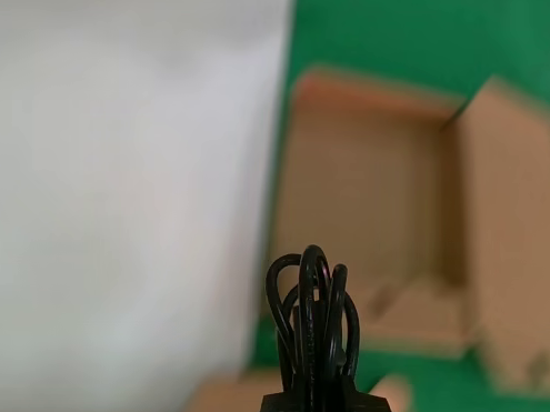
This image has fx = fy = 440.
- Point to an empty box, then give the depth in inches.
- (358, 196), 18.0 inches
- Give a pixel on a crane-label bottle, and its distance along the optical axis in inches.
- not visible
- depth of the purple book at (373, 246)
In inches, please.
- not visible
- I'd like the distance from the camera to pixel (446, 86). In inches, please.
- about 20.7 inches
